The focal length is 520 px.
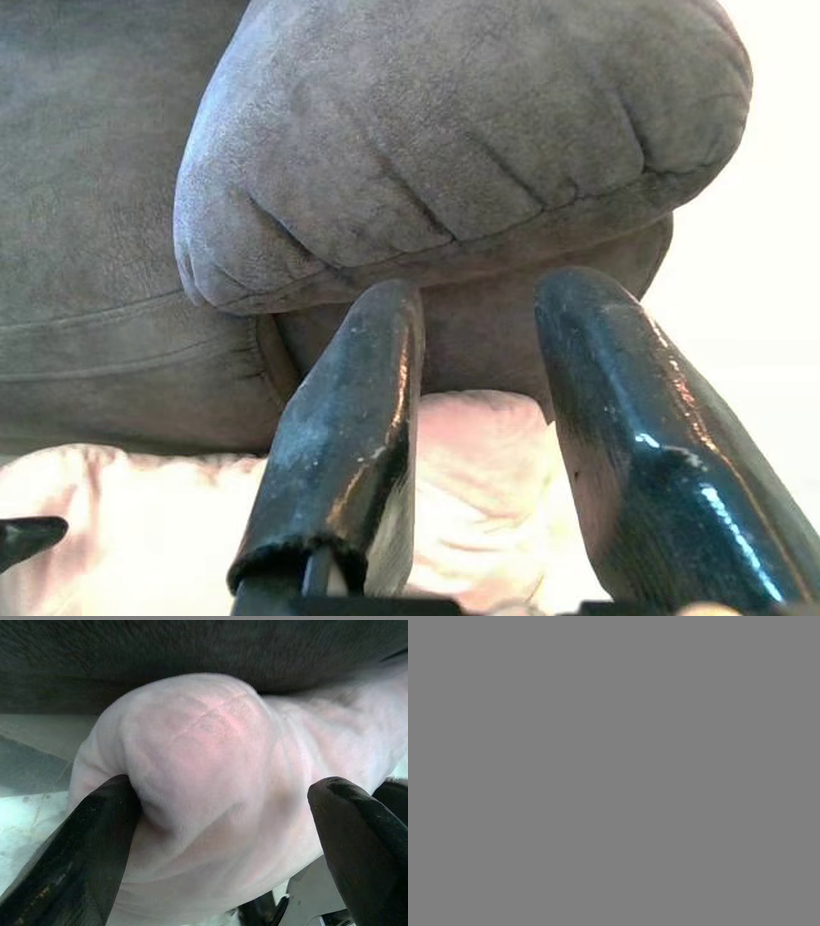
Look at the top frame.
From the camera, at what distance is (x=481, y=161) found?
180 mm

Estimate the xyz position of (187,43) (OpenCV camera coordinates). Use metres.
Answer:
(-0.173, -0.195, 0.398)

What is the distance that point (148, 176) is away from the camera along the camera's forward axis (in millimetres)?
322

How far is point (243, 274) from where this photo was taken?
222 millimetres

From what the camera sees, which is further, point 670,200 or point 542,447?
point 542,447

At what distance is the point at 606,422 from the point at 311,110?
16.9cm

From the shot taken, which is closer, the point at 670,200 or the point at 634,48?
the point at 634,48

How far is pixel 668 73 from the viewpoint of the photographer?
176mm

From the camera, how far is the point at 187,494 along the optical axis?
35.3cm

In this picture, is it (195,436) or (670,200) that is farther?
(195,436)

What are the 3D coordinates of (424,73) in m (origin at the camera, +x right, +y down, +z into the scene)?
(0.005, -0.078, 0.180)

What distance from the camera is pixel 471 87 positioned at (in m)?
0.176

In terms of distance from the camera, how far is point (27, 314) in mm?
312

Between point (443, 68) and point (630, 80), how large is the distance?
0.064 meters

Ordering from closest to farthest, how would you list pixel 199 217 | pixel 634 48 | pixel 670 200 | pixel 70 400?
pixel 634 48, pixel 670 200, pixel 199 217, pixel 70 400

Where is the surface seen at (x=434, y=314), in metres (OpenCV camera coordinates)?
(0.014, 0.011, 0.306)

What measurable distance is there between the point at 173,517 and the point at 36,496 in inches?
3.58

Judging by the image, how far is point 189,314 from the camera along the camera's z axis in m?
0.300

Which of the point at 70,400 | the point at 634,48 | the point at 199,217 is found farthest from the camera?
the point at 70,400

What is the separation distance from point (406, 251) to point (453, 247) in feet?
0.059

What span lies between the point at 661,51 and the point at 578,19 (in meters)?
0.031

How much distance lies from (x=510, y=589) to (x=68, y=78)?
50.8cm

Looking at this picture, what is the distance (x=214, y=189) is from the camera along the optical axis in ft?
0.712
